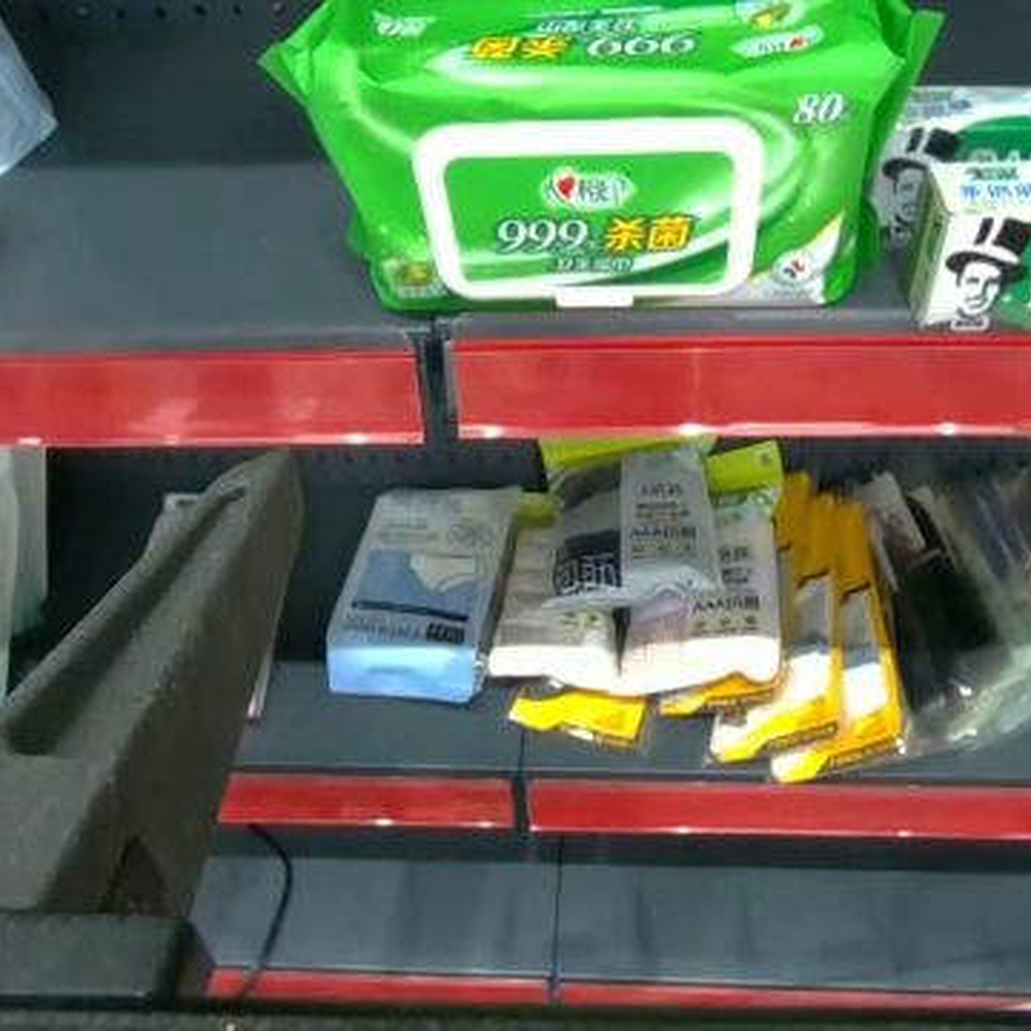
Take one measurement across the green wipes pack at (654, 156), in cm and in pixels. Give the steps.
Actual size ≈ 18.5 cm
Opposite edges: (330, 156), (874, 156)
Size in the image = 874 − 330 = 544 px
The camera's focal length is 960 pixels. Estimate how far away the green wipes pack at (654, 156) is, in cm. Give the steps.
Depth = focal length × actual size / size in the image = 960 × 18.5 / 544 = 32.6 cm
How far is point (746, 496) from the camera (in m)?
0.764
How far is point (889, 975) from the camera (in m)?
0.933
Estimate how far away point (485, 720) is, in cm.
73.7
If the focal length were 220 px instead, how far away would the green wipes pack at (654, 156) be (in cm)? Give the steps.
Depth = focal length × actual size / size in the image = 220 × 18.5 / 544 = 7.5 cm
